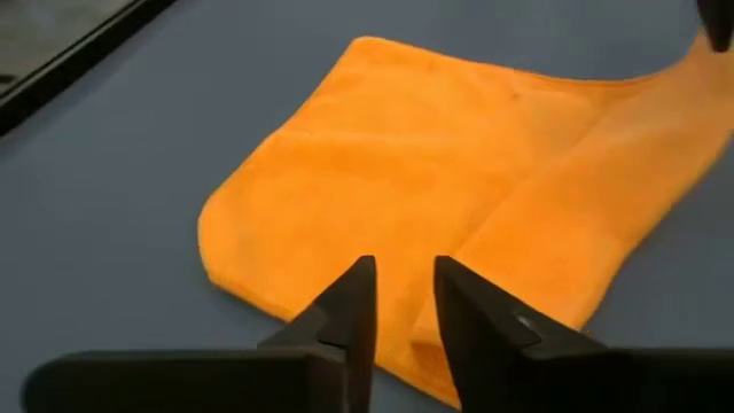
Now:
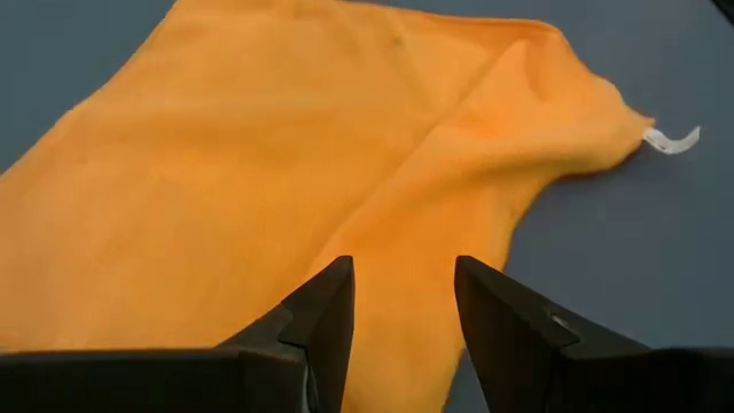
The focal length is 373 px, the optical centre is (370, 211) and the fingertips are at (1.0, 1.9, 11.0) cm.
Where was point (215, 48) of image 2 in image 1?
[369, 99]
